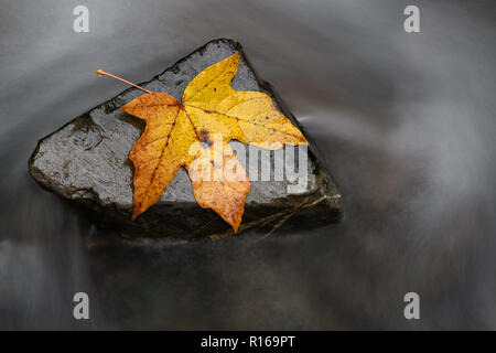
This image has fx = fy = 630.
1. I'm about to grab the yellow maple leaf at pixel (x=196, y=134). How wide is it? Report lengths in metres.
Looks like 0.154 metres.
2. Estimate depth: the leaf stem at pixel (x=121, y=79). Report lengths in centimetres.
Looks like 65.2 centimetres.
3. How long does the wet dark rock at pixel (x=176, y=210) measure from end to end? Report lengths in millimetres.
Looks like 320 millimetres.
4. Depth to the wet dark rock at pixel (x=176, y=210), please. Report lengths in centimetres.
65.4 centimetres from the camera.
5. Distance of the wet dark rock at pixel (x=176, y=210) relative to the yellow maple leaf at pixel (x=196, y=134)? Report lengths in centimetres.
Approximately 8.8 centimetres.
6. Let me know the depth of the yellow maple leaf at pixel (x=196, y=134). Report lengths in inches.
It's roughly 24.3 inches from the lens.
